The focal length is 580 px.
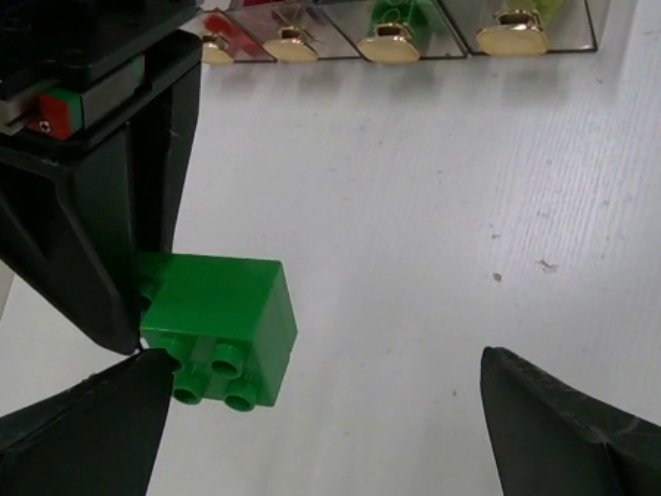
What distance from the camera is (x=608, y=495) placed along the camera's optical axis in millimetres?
74

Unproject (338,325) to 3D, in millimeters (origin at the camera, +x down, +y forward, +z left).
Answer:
(51, 374, -5)

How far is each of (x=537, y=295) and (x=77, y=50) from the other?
0.264 metres

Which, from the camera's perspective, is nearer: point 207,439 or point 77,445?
point 77,445

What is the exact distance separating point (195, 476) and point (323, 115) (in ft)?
0.904

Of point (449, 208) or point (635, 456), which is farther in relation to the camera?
point (449, 208)

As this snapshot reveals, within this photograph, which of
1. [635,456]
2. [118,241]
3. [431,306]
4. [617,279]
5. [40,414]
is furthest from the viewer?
[431,306]

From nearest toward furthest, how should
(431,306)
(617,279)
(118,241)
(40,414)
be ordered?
1. (40,414)
2. (118,241)
3. (617,279)
4. (431,306)

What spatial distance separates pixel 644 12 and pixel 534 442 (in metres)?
0.310

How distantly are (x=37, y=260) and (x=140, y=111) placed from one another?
0.158ft

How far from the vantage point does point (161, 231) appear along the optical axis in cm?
16.9

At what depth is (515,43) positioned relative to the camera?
331mm

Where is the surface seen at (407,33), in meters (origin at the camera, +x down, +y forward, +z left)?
(-0.131, 0.364, -0.048)

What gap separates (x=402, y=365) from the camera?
1.126ft

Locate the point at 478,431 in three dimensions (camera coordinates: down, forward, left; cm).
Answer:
(10.1, 30.8, -8.2)

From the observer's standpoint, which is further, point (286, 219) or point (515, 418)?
point (286, 219)

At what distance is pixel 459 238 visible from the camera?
34.7cm

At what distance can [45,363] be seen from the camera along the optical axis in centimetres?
52.9

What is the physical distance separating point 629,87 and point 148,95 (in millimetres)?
282

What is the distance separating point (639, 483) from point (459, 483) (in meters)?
0.261

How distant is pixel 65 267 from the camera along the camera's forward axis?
15.2cm

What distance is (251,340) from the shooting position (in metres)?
0.145

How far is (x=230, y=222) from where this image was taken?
0.450 m
